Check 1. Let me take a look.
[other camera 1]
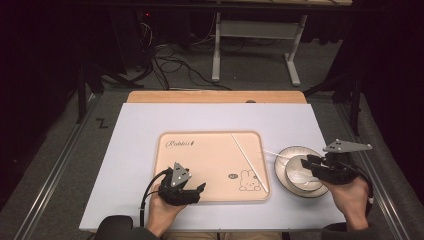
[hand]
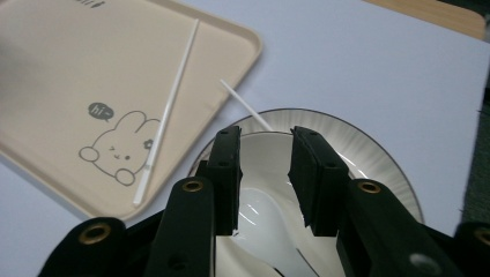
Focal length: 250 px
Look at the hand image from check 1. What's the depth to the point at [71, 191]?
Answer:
About 22.8 cm
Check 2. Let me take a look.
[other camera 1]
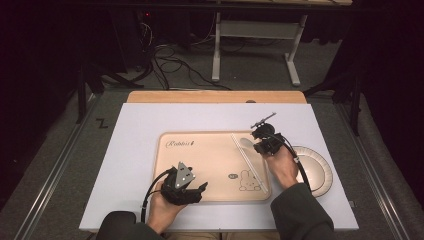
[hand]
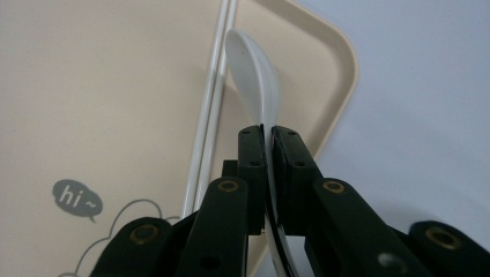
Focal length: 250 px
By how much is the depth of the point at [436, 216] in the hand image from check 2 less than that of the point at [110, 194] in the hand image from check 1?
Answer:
5.1 cm
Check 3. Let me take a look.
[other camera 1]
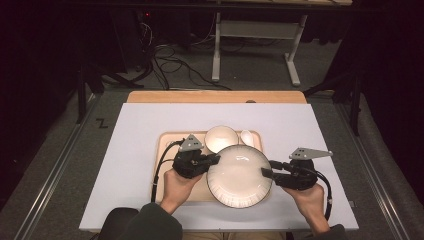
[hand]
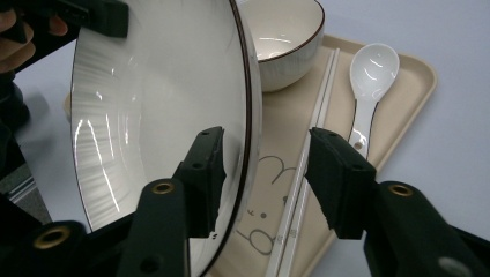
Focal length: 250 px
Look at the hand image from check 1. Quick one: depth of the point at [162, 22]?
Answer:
About 33.3 cm
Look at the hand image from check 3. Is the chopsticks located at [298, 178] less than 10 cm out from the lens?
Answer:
No
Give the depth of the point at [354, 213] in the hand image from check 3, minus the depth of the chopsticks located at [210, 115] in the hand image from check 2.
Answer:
-8.8 cm
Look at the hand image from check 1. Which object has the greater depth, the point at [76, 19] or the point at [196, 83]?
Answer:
The point at [76, 19]
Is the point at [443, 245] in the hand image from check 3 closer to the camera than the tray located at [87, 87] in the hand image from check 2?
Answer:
Yes
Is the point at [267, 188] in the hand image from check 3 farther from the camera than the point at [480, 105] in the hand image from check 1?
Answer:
No
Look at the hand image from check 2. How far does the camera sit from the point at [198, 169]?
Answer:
About 16.0 cm
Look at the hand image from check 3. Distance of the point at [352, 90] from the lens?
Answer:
About 24.9 cm
